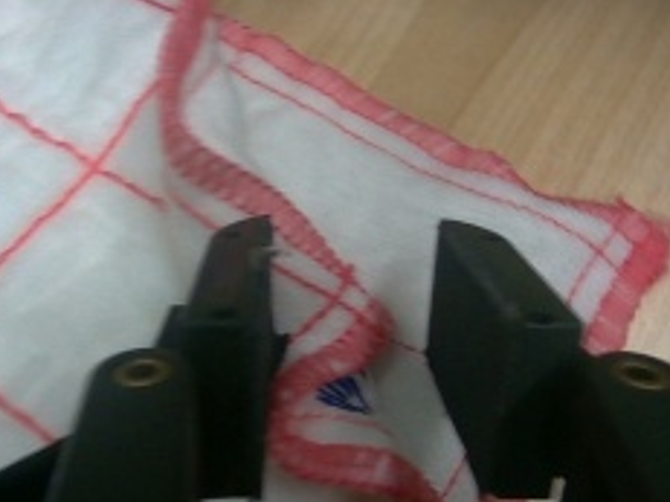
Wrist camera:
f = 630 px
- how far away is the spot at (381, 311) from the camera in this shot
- roughly 11.7 centimeters
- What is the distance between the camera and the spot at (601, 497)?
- roughly 6.4 centimeters
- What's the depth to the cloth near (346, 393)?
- roughly 10.8 centimeters
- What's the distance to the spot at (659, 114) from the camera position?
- roughly 13.7 centimeters
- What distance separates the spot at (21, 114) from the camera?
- roughly 13.3 centimeters
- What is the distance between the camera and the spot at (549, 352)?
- roughly 7.3 centimeters
